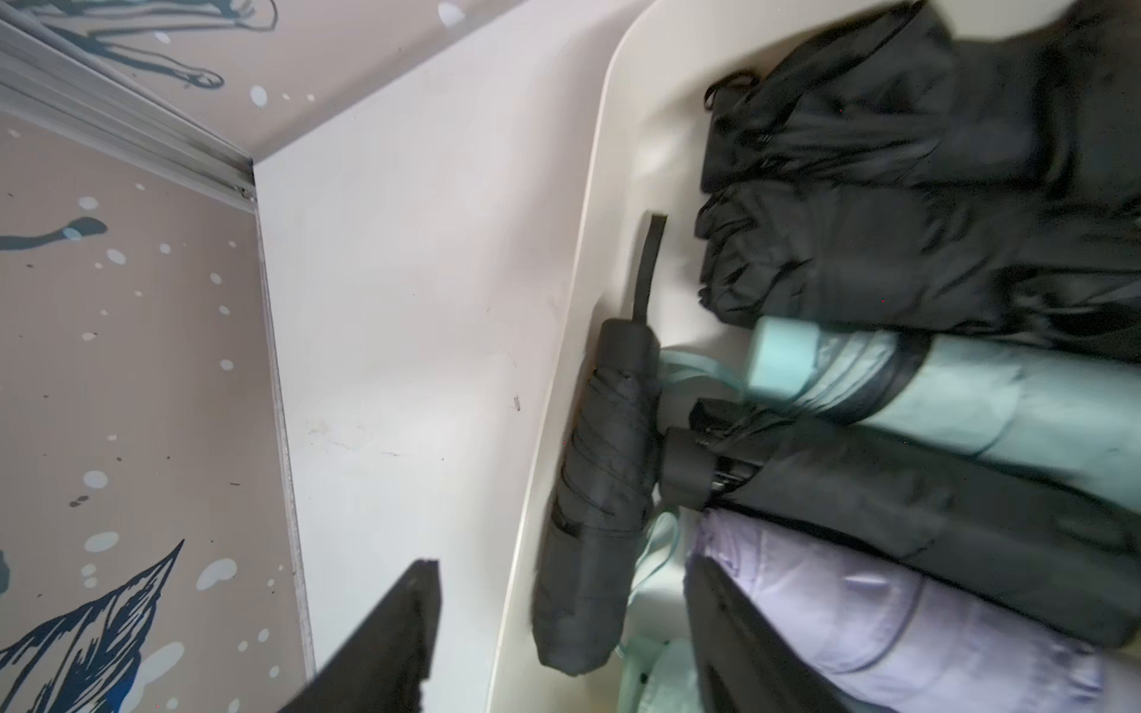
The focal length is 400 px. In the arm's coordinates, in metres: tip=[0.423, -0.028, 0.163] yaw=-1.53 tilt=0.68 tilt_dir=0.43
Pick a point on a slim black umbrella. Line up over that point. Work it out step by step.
Slim black umbrella: pixel (601, 488)
Where the gripper would land: (623, 496)
Error right in the image: about -0.010 m
Error up in the image: about 0.004 m
Image right, in the arm's axes = (cos(yaw), sin(yaw)) = (cos(-1.53), sin(-1.53)) = (0.041, -0.999)
Image up, in the arm's axes = (-sin(yaw), cos(yaw)) = (0.999, 0.041)
Move = error right * image right + error up * image up = -0.010 * (0.041, -0.999) + 0.004 * (0.999, 0.041) = (0.004, 0.010) m
New position = tip + move = (0.423, -0.028) + (0.004, 0.010) = (0.427, -0.018) m
Distance to move = sqrt(0.004^2 + 0.010^2) = 0.011 m
Lined up to begin with (within 0.02 m)? 0.011 < 0.02, so yes
